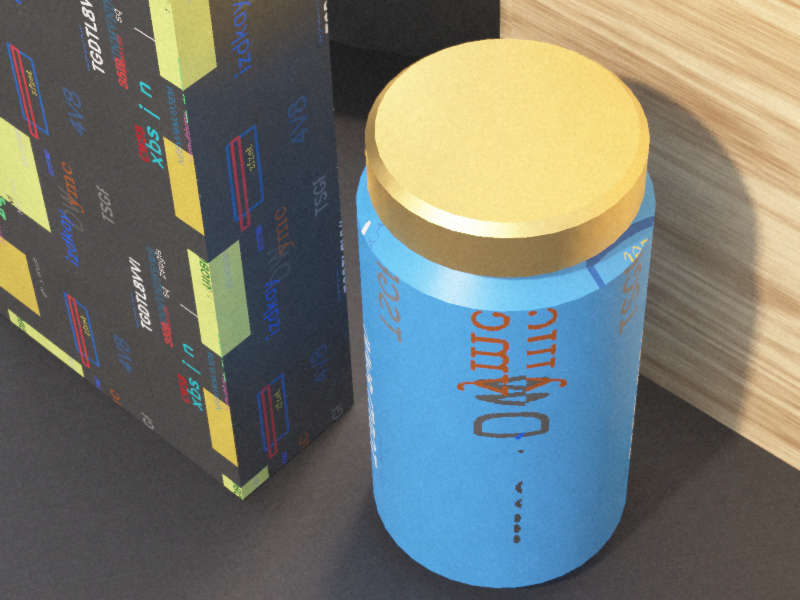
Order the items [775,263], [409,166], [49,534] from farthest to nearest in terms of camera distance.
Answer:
[49,534], [775,263], [409,166]

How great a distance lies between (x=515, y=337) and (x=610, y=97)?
2.00 inches

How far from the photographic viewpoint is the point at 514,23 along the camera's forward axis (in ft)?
1.48

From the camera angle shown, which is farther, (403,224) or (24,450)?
(24,450)

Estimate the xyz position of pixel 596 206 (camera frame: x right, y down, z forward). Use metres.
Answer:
(0.037, -0.018, 0.373)

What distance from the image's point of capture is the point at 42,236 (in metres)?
0.47

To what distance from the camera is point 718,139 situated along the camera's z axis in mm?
429

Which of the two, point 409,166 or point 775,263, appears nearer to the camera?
point 409,166

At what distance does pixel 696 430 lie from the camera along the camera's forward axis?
49.0 centimetres

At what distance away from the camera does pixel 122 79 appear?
15.51 inches

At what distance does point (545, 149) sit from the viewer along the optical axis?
1.255 ft

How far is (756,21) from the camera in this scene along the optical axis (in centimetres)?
40.0

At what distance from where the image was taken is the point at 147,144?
1.322 ft

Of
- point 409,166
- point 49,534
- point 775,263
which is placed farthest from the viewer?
point 49,534

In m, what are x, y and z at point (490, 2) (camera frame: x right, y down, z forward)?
(0.025, -0.081, 0.542)

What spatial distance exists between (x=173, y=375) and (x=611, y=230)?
0.422 feet

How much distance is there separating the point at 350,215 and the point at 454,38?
65mm

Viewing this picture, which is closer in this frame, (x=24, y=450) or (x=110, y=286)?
(x=110, y=286)

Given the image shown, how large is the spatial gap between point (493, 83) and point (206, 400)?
4.38 inches

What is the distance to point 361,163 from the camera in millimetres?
555

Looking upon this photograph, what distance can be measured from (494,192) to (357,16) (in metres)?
0.20

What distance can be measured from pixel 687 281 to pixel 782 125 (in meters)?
0.06

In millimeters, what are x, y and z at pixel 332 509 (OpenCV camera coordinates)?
(-16, 50, 477)
